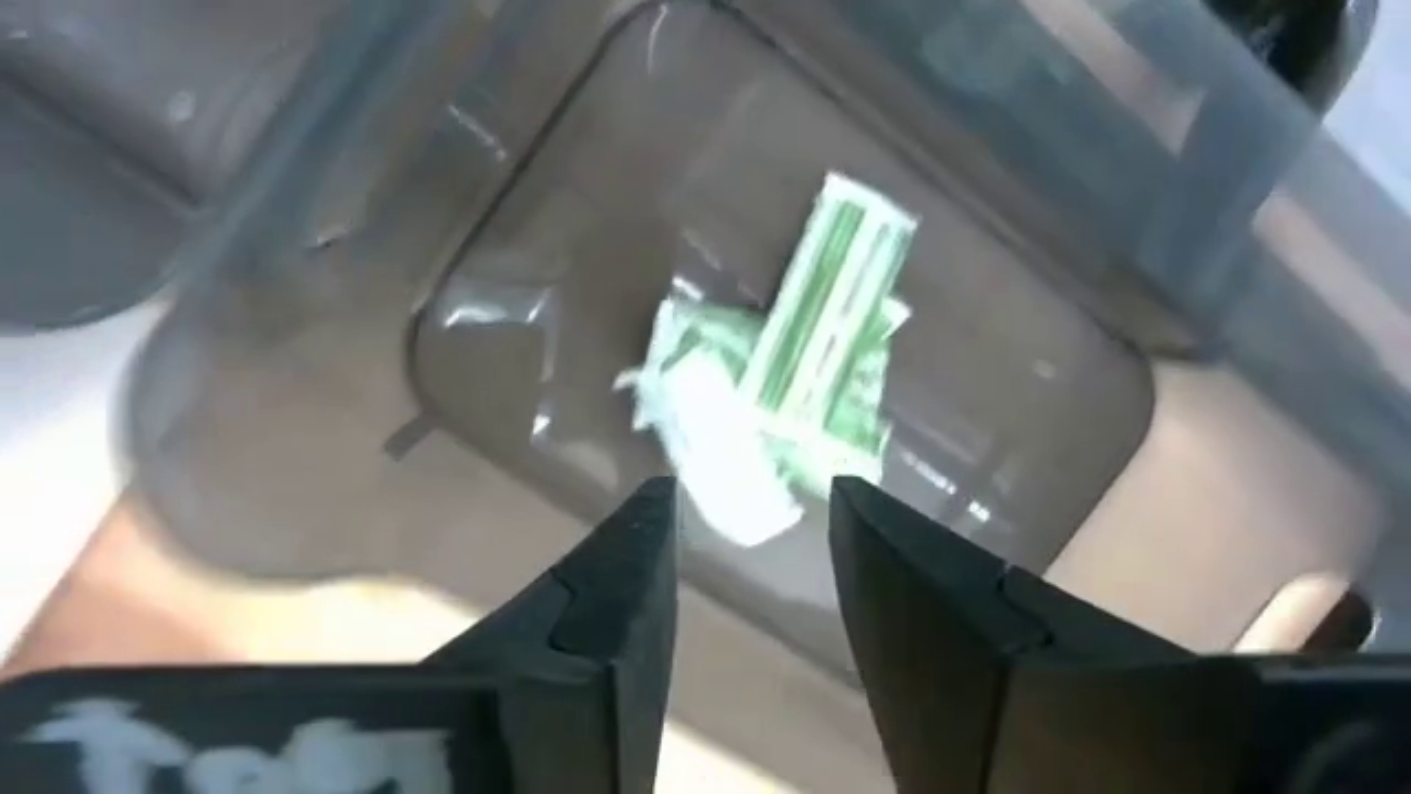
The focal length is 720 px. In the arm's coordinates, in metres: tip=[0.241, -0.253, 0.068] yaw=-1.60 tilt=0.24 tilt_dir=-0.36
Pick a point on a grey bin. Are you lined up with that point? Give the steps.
Grey bin: pixel (442, 263)
Where the gripper would land: (723, 438)
Offset right in the picture ≈ -0.066 m
Offset up in the picture ≈ 0.041 m
Picture right, in the arm's axes = (cos(yaw), sin(yaw)) = (cos(-1.60), sin(-1.60)) = (-0.029, -1.000)
Picture up, in the arm's axes = (-sin(yaw), cos(yaw)) = (1.000, -0.029)
Move = offset right · picture right + offset up · picture up = -0.066 · (-0.029, -1.000) + 0.041 · (1.000, -0.029) = (0.043, 0.065) m
Target = tip + move = (0.241, -0.253) + (0.043, 0.065) = (0.284, -0.188) m
Length of the move = √(0.043² + 0.065²) = 0.078 m
Lined up (within 0.02 m)? 0.078 ≥ 0.02, so no
